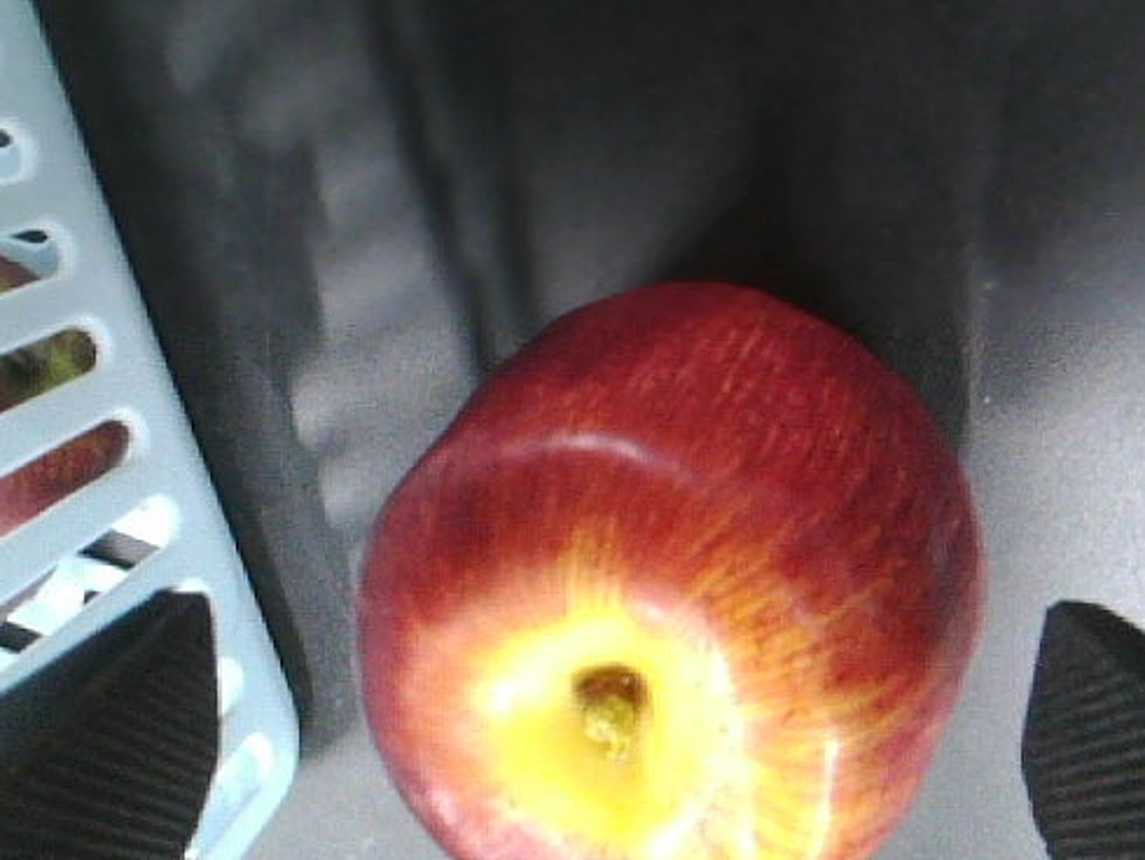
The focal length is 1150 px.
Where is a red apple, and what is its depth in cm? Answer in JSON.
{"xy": [669, 587], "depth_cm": 11.9}
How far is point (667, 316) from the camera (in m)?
0.139
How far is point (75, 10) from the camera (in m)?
0.198
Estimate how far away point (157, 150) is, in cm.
20.4
